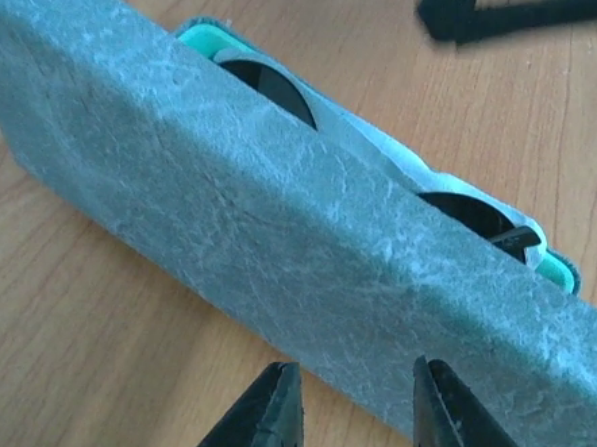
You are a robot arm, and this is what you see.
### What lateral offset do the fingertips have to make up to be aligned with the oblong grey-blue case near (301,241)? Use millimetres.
10 mm left.

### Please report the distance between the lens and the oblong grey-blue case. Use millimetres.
98 mm.

